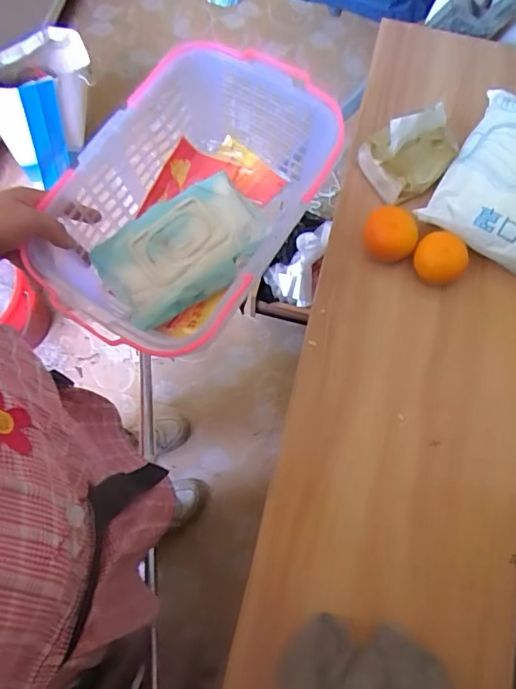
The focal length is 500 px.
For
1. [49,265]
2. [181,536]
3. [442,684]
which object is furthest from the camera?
[181,536]

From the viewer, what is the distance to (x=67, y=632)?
0.371m

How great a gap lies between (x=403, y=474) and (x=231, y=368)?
804 mm

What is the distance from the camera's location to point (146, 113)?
52.4cm

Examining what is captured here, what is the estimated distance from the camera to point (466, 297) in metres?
0.669

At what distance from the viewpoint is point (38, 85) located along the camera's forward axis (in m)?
1.158

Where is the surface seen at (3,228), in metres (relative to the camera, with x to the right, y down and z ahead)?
(-0.226, -0.102, 0.446)

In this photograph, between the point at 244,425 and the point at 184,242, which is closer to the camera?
the point at 184,242

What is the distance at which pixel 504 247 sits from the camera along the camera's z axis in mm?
647

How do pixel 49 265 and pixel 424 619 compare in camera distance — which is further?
pixel 424 619

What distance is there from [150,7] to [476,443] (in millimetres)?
1591

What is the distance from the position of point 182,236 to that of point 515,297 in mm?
444

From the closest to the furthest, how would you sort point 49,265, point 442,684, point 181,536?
point 49,265 < point 442,684 < point 181,536

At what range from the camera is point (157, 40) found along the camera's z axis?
1.537 m

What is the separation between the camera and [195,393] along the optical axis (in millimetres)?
1376

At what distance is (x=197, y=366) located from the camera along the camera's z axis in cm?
138.6

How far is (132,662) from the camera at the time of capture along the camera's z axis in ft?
3.042

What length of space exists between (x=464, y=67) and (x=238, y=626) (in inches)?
35.32

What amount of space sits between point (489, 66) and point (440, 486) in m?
0.669

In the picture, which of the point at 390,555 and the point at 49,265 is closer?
the point at 49,265

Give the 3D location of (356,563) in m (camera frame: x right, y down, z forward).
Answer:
(0.122, 0.273, 0.626)

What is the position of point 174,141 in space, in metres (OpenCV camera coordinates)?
(-0.096, -0.233, 0.576)

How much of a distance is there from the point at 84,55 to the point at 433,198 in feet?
3.190
